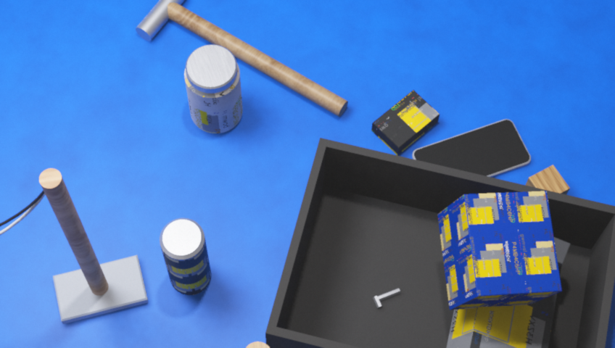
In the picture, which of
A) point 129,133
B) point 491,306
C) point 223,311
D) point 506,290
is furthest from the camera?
point 129,133

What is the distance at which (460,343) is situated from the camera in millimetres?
1319

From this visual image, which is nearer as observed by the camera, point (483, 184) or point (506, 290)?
point (506, 290)

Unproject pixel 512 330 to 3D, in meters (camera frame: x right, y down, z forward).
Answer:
(0.243, 0.185, 1.321)

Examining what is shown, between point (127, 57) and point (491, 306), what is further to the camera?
point (127, 57)

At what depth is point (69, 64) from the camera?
156.0cm

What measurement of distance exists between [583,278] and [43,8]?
33.07 inches

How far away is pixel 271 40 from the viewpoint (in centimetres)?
158.2

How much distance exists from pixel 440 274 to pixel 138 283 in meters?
0.386

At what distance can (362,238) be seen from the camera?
1.451 metres

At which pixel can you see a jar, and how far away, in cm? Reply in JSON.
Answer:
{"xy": [213, 88], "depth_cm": 140.7}

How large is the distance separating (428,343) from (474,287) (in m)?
0.182

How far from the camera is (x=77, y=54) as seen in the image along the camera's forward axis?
156.7 cm

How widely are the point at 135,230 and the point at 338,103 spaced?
0.320 metres

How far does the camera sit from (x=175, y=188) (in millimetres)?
1480

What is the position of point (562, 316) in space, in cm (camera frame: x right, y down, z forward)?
(32.3, 18.0, 140.9)

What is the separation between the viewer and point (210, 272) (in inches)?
55.57

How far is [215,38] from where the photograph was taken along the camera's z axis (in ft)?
5.107

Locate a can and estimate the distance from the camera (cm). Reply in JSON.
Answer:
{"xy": [186, 256], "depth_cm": 129.8}
